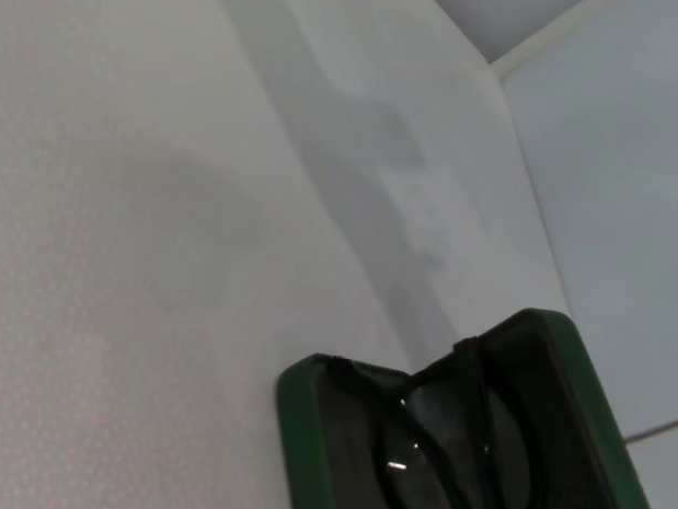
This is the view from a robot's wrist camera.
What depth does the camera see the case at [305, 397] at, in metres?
I'd estimate 0.198 m.

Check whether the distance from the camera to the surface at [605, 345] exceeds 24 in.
no

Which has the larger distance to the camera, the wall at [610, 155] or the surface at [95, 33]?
The more distant is the wall at [610, 155].

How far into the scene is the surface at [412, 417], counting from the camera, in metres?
I'd estimate 0.225 m.

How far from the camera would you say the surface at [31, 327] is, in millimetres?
152 mm from the camera.

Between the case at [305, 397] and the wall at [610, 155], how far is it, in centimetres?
Roughly 38.1 cm.

